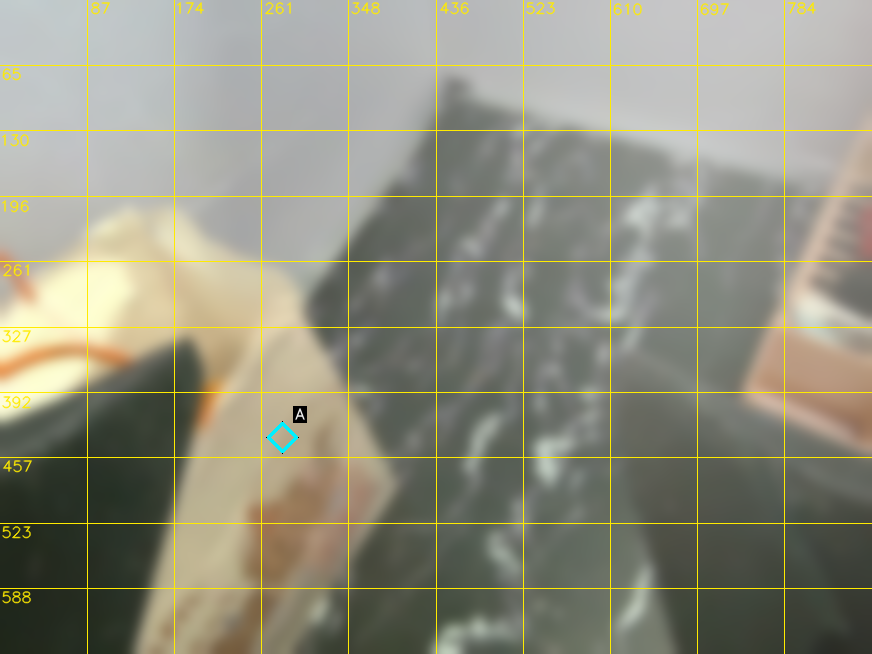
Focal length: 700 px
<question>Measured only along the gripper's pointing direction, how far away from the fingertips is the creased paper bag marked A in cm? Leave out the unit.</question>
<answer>8</answer>
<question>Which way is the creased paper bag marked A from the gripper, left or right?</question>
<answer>left</answer>
